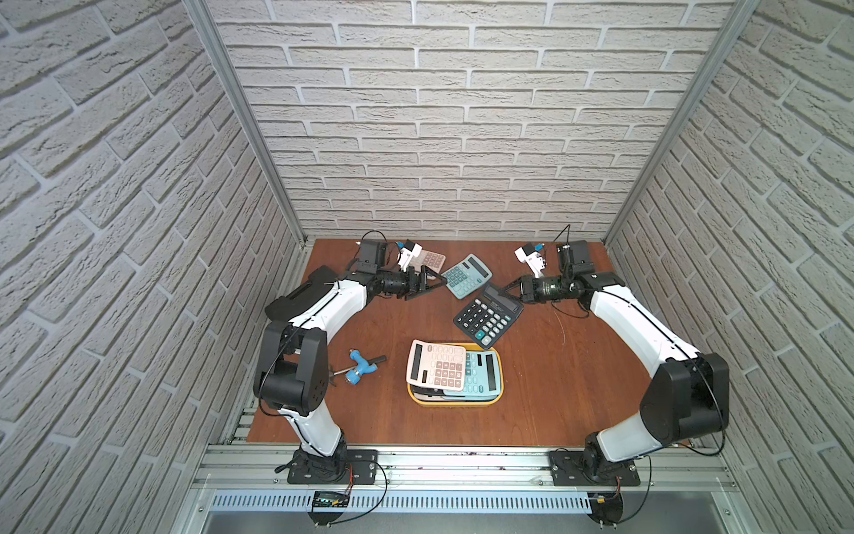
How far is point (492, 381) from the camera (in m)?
0.828
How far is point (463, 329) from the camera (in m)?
0.792
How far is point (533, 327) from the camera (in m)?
1.000
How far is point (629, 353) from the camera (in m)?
0.947
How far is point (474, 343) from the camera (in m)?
0.771
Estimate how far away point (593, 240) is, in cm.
125.8
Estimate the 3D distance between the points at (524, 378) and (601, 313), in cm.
37.9
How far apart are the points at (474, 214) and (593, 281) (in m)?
0.632
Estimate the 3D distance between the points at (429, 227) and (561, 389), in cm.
70.8
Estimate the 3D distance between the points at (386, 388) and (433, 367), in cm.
15.6
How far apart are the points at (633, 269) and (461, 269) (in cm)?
60.5
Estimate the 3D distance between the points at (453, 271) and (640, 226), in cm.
64.9
